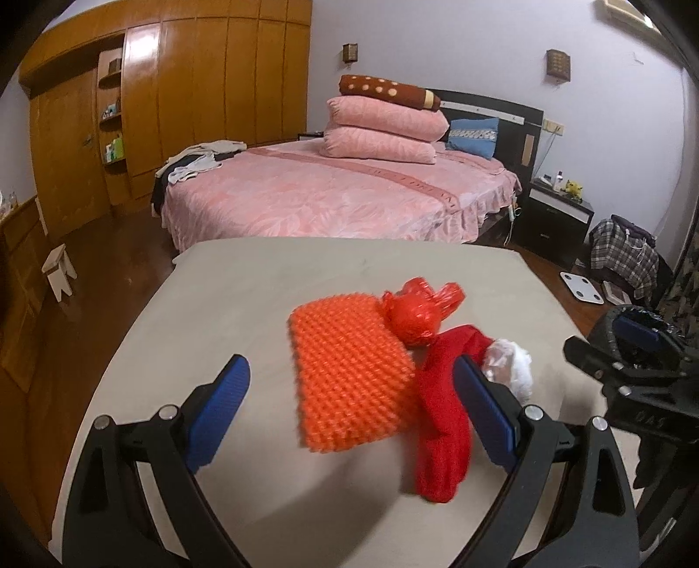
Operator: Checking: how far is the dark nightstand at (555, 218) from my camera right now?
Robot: 1.365 metres
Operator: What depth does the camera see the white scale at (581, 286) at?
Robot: 1.255 metres
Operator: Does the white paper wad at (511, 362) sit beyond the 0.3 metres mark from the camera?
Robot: no
